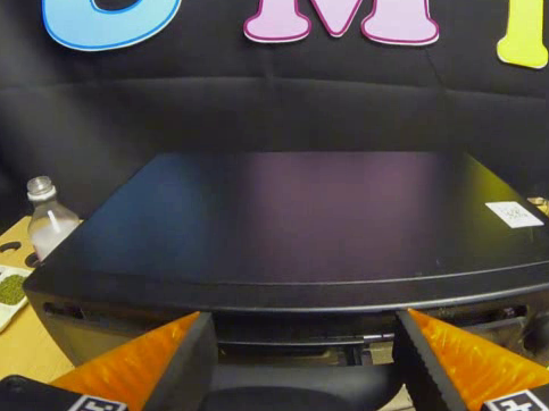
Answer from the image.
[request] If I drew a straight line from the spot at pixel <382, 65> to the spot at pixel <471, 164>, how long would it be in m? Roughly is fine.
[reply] roughly 0.39 metres
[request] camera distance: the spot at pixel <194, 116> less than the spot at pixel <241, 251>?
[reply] No.
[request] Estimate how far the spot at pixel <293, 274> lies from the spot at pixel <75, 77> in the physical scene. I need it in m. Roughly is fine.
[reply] Around 0.64 metres.
